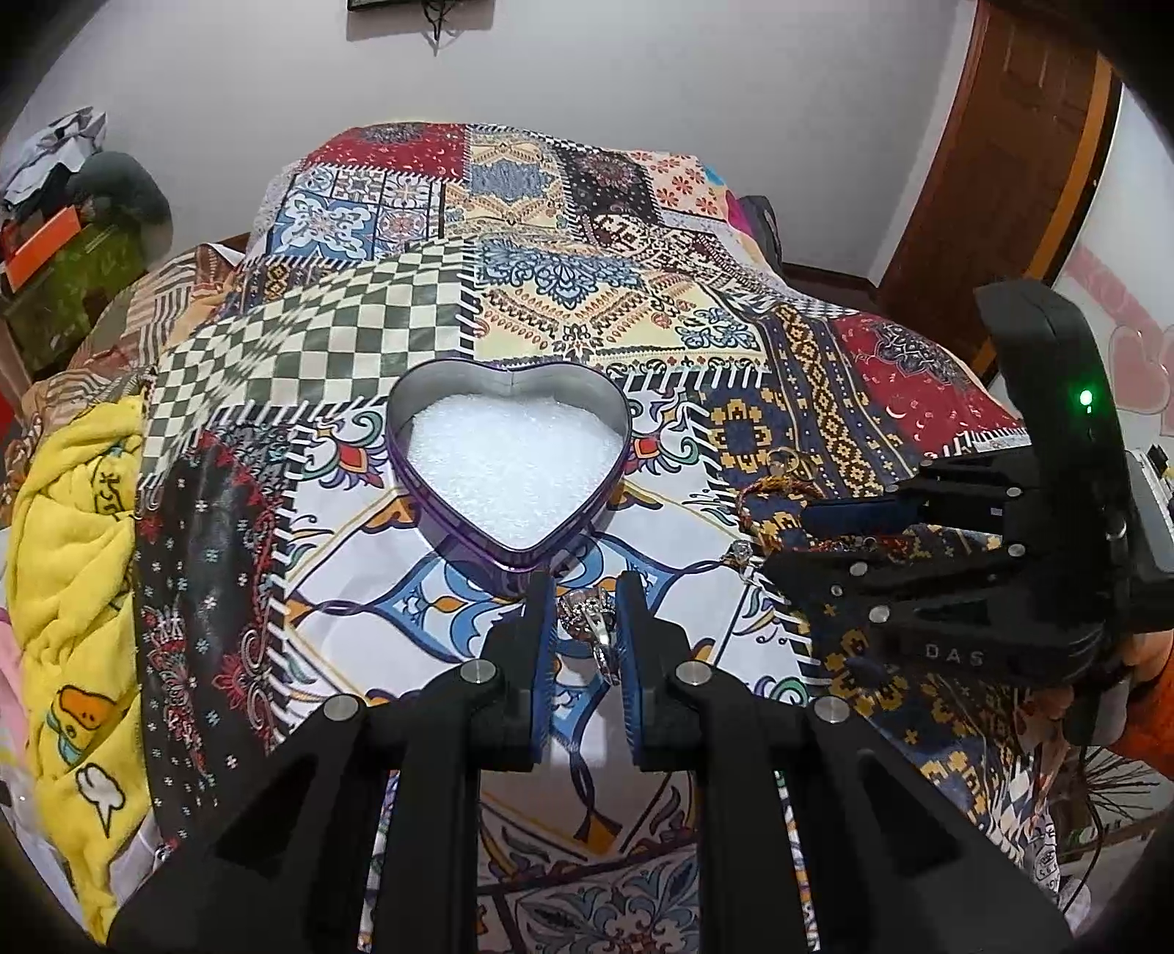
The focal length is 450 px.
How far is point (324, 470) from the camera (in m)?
0.17
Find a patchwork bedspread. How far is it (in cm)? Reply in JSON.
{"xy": [291, 581], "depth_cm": 13.6}
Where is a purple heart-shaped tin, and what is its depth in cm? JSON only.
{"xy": [499, 568], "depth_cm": 14.5}
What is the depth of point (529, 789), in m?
0.11
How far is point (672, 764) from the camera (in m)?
0.07
